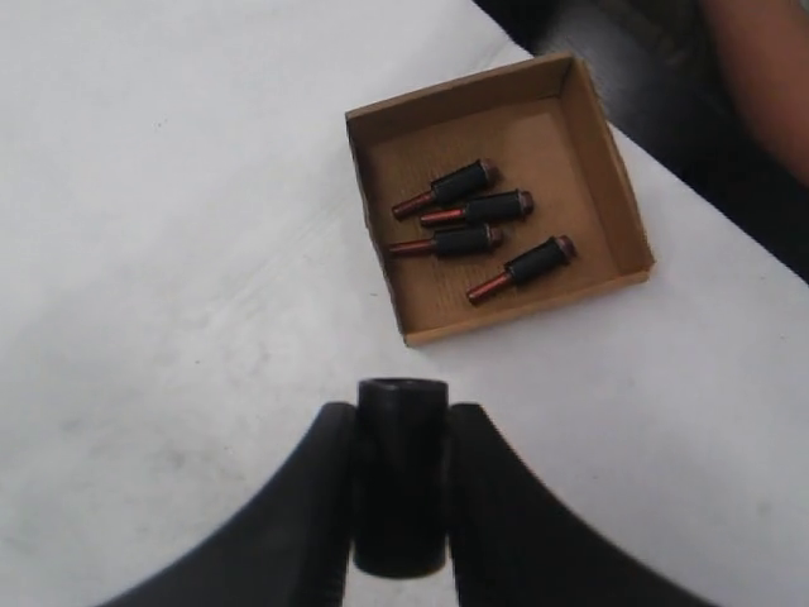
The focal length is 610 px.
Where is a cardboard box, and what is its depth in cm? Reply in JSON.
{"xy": [529, 114], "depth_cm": 42.9}
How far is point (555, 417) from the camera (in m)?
0.391
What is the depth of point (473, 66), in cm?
43.6
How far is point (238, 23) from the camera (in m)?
0.447
